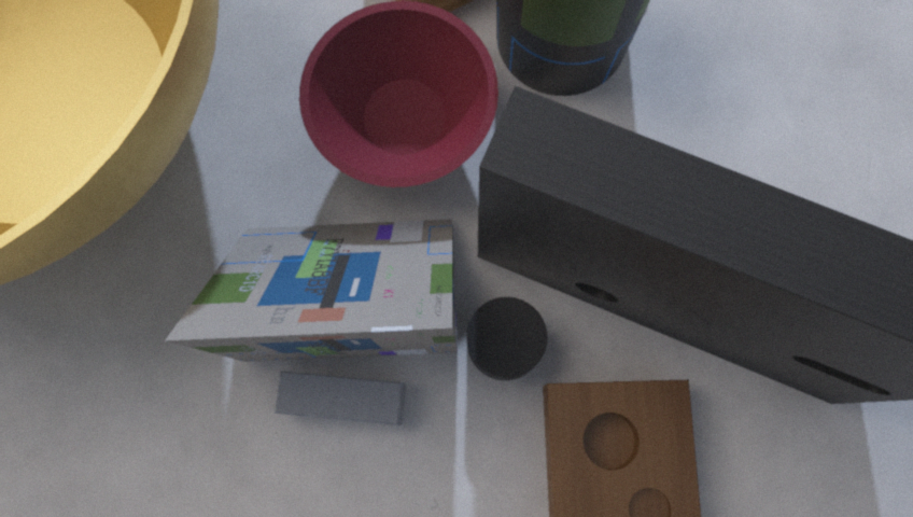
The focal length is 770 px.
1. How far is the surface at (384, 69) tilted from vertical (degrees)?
40°
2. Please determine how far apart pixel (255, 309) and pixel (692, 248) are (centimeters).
16 centimetres
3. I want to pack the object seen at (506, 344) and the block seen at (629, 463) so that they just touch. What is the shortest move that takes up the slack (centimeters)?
1 centimetre
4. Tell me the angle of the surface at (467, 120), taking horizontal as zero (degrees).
54°
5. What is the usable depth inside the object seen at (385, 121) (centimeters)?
3 centimetres
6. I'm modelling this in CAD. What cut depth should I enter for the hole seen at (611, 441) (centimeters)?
1 centimetre
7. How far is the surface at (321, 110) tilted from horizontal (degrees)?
57°
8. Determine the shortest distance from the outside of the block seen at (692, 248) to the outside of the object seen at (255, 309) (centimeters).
1 centimetre
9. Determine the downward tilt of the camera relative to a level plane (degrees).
78°
